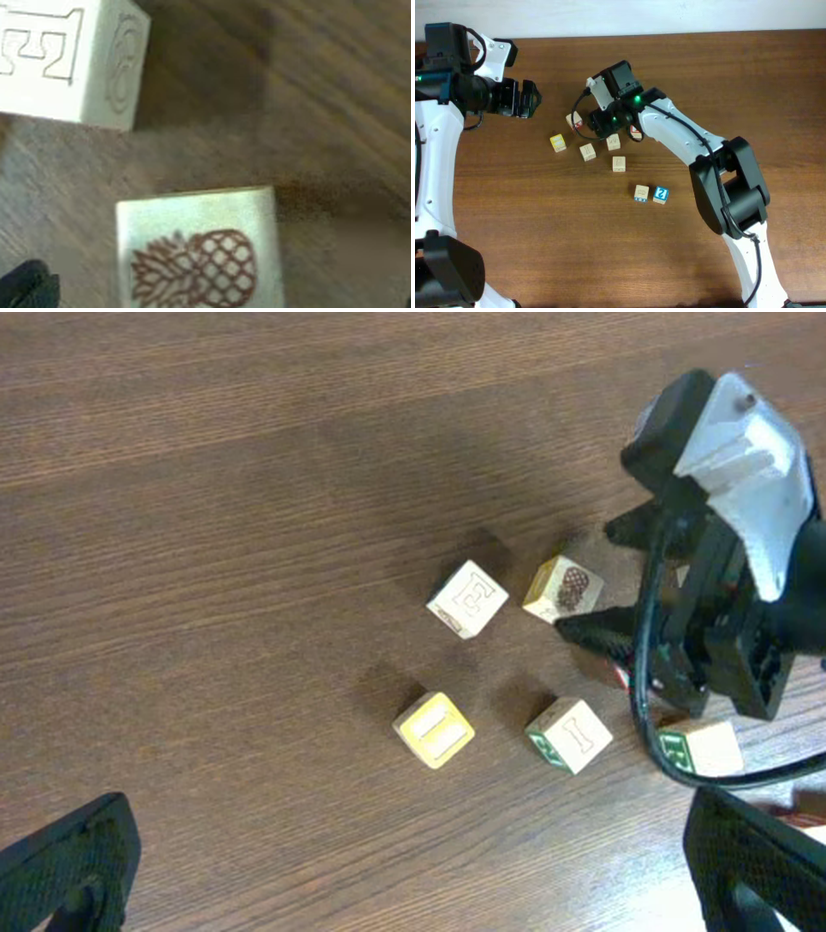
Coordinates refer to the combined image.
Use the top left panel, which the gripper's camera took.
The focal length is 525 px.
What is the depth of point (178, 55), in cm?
13.8
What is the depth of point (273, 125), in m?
0.132
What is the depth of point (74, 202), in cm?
13.7
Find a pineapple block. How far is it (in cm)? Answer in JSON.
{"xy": [198, 271], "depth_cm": 9.9}
